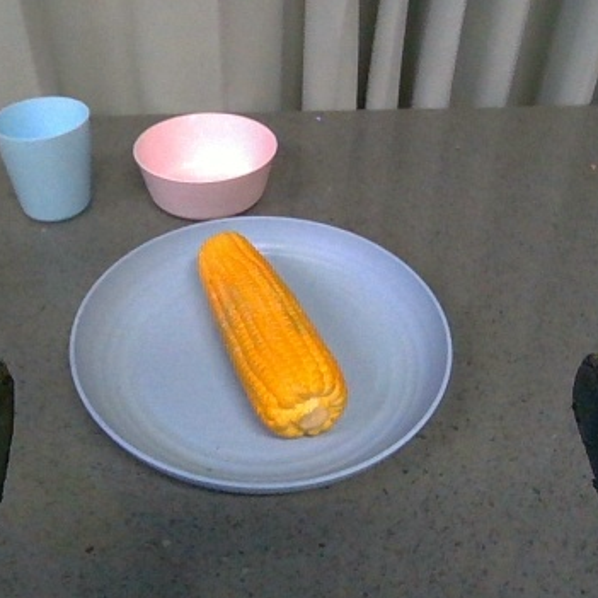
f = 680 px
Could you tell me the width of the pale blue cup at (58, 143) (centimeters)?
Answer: Something like 6.5 cm.
